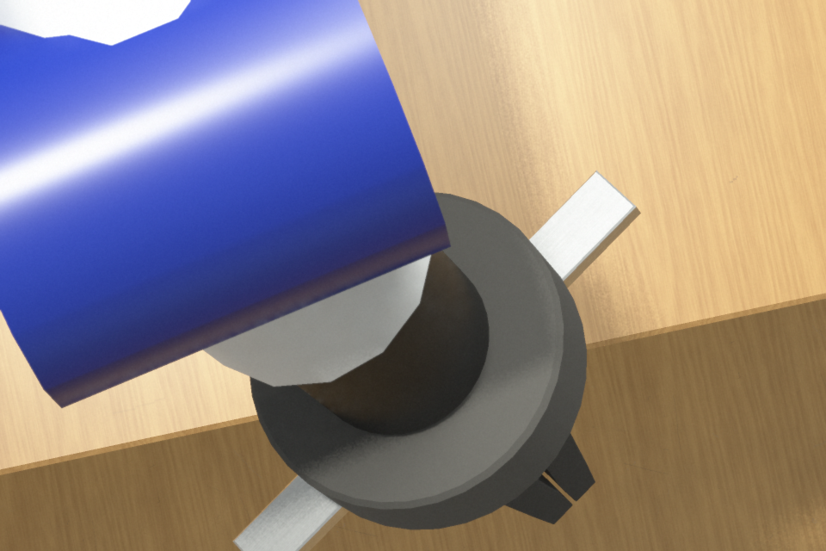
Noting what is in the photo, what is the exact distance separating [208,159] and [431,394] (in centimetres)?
15.0

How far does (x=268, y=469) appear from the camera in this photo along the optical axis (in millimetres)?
1730

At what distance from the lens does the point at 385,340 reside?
582mm

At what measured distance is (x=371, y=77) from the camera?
0.498m

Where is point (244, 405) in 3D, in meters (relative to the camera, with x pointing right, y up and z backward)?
(-0.060, -0.046, -0.969)

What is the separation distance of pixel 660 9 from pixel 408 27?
0.298ft

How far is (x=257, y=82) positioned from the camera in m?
0.497

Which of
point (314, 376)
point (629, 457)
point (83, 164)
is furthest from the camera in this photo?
point (629, 457)

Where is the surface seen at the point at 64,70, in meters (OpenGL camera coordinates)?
(-0.064, 0.038, -0.502)

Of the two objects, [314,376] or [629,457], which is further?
[629,457]

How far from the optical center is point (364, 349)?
1.900 feet

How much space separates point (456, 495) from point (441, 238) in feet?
0.432

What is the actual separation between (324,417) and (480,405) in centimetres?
3.9

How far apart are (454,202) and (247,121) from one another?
0.570 feet

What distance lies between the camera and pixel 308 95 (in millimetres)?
497

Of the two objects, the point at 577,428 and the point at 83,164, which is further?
the point at 577,428

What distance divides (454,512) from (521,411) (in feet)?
0.104

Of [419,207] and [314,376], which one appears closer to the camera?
[419,207]

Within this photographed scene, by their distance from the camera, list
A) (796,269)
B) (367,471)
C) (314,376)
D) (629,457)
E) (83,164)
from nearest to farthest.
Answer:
1. (83,164)
2. (314,376)
3. (367,471)
4. (796,269)
5. (629,457)

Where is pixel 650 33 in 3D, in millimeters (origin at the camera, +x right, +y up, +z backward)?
(85, 87, -977)

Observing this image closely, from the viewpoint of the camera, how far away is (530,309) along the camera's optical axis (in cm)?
65.1

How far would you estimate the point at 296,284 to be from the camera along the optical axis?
0.516m

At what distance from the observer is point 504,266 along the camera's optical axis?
65.6 centimetres
